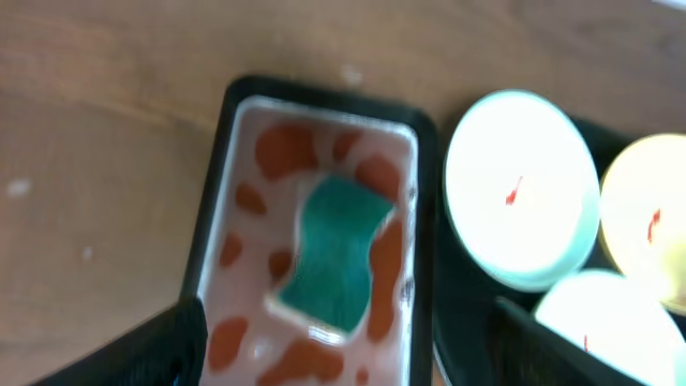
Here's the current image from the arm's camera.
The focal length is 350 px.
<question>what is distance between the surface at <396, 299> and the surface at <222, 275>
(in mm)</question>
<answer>It comes to 142 mm.</answer>
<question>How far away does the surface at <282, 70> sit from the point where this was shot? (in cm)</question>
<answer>34.1 cm, roughly.</answer>
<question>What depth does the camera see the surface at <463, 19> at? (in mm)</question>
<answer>Roughly 415 mm.</answer>
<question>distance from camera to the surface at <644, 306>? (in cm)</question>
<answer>Somewhere near 34.2 cm.</answer>
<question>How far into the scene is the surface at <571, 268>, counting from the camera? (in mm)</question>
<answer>Roughly 329 mm.</answer>
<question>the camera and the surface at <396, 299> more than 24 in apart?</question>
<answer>no</answer>
